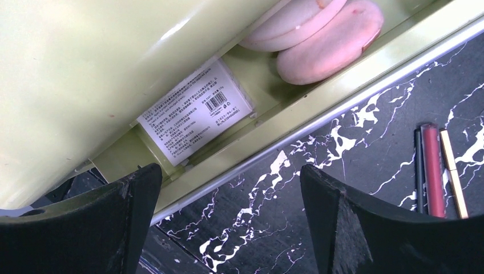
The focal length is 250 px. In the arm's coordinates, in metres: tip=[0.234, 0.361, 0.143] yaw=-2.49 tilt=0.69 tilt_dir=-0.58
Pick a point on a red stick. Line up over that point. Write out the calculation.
Red stick: at (429, 128)
Spot straight below the gripper: (229, 168)
Gap right in the image ≈ 0.154 m
Gap up in the image ≈ 0.009 m
Image right, in the arm's axes = (cos(yaw), sin(yaw)) = (cos(-2.49), sin(-2.49)) = (-0.795, -0.606)
Image up, in the arm's axes = (-sin(yaw), cos(yaw)) = (0.606, -0.795)
Move = gap right * image right + gap up * image up = 0.154 * (-0.795, -0.606) + 0.009 * (0.606, -0.795) = (-0.117, -0.100) m
New position = tip + move = (0.234, 0.361) + (-0.117, -0.100) = (0.117, 0.261) m
Length of the move = sqrt((-0.117)^2 + (-0.100)^2) = 0.154 m
Lined up already (within 0.02 m)? 0.154 >= 0.02, so no
